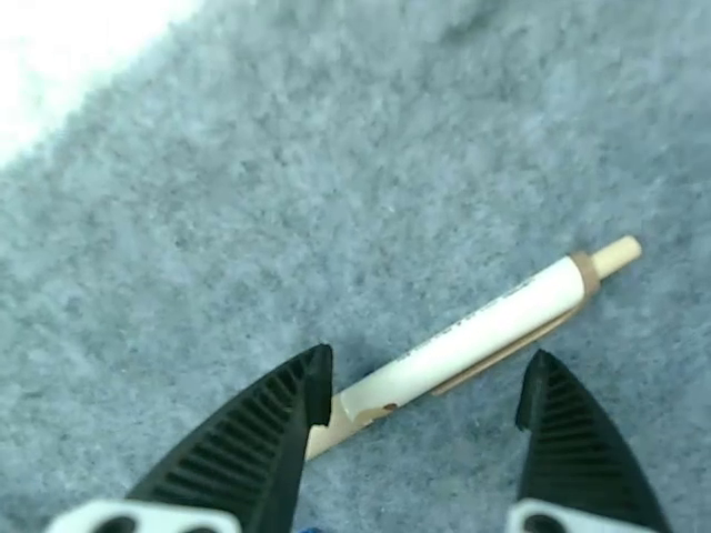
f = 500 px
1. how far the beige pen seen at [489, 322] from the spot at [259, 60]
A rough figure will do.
Approx. 3 inches
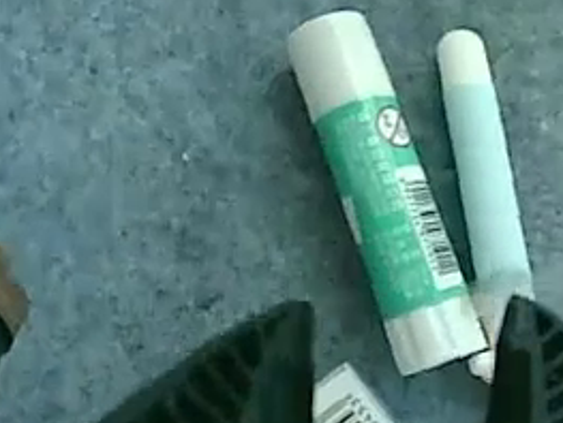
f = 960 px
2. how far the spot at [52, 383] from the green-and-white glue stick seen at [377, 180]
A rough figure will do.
Approx. 3 inches
